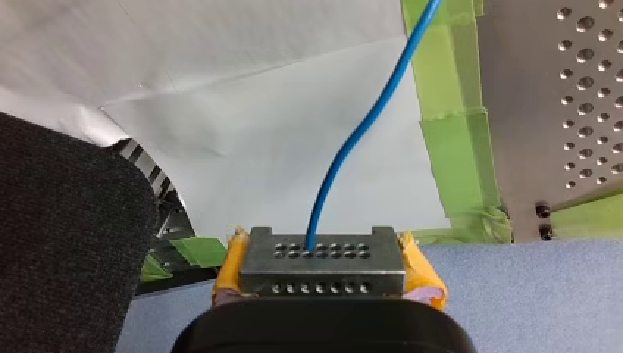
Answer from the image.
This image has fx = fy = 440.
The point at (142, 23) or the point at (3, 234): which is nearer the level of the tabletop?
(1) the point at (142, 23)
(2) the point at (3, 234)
(1) the point at (142, 23)
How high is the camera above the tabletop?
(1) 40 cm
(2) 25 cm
(2) 25 cm
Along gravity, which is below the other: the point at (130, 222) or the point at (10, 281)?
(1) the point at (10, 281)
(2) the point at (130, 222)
(2) the point at (130, 222)
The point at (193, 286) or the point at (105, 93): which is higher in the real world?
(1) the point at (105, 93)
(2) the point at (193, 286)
(2) the point at (193, 286)
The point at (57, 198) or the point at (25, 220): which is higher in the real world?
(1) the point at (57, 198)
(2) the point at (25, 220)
(2) the point at (25, 220)
